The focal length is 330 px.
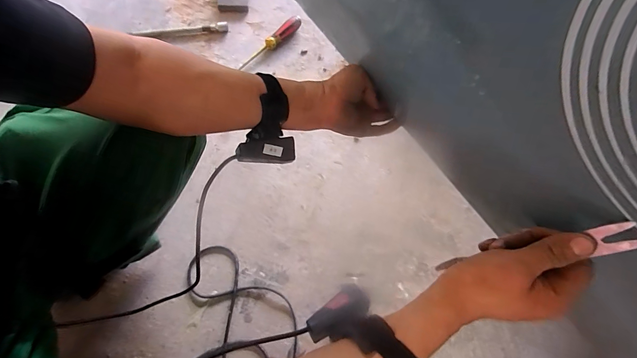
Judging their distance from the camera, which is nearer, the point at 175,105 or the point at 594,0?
the point at 594,0

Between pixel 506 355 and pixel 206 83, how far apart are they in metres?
0.711

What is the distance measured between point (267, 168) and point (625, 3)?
602 mm

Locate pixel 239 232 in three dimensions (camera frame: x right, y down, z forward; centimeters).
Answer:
(-16.1, 10.7, 66.9)

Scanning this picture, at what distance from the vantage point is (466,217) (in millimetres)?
729

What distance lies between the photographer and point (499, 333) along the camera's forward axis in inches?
26.28

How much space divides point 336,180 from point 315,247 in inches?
5.83

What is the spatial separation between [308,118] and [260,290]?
0.373m

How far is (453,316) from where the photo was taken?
11.84 inches

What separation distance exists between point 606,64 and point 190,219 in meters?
0.645

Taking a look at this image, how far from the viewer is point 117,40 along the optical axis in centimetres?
27.6

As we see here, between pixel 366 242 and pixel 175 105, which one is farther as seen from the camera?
pixel 366 242

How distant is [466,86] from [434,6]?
0.268ft

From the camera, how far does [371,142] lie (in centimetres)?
74.2

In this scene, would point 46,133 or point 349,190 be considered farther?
point 349,190

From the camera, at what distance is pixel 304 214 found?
2.269ft

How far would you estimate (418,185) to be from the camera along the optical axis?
28.83 inches

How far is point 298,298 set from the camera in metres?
0.639

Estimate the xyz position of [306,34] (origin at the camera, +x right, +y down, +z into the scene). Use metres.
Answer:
(-0.030, -0.359, 0.813)

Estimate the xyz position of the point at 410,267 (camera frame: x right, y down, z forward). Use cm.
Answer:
(17.9, 17.3, 67.8)

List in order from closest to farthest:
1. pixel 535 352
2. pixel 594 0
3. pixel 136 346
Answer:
pixel 594 0 < pixel 136 346 < pixel 535 352

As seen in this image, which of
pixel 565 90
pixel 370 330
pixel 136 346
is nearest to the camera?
pixel 565 90

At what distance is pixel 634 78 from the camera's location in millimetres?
208
